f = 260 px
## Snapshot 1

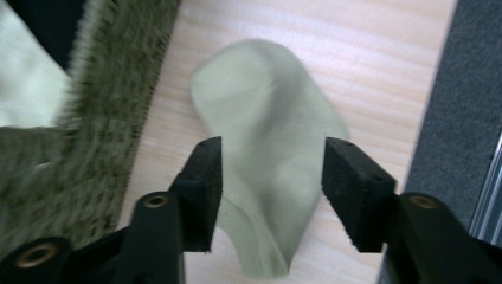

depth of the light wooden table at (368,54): 6.2 inches.
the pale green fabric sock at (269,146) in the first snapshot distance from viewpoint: 6.2 inches.
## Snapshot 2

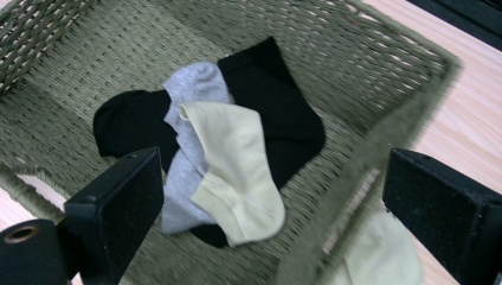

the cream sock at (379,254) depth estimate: 10.8 inches.
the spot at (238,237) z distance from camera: 10.1 inches.
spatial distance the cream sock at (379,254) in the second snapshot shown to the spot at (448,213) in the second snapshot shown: 9.6 inches.
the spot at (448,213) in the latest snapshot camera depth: 2.7 inches.
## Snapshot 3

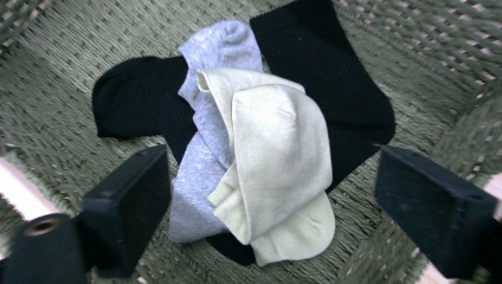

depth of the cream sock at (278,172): 6.6 inches.
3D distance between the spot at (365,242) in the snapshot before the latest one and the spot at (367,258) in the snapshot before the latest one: 0.6 inches.
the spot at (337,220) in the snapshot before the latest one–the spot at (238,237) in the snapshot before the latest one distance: 4.0 inches.
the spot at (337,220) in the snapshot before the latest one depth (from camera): 8.1 inches.
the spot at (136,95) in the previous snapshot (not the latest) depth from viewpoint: 11.4 inches.
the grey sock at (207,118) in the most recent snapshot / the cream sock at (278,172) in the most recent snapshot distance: 2.7 inches.
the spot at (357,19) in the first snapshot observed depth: 6.2 inches.
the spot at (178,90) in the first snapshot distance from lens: 6.4 inches.
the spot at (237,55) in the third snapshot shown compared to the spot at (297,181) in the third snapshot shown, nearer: The spot at (297,181) in the third snapshot shown.
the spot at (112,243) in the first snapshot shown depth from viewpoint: 2.5 inches.
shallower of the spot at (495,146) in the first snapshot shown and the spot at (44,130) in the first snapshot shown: The spot at (44,130) in the first snapshot shown.
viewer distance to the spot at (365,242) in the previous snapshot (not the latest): 10.9 inches.
